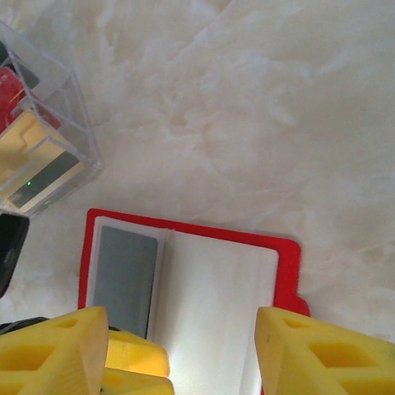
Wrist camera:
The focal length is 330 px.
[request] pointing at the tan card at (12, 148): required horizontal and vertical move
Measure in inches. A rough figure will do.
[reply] left by 5, up by 0
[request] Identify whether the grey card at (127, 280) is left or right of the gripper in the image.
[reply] left
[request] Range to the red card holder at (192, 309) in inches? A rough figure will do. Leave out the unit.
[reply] 8
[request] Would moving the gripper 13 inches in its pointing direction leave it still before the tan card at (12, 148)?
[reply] no
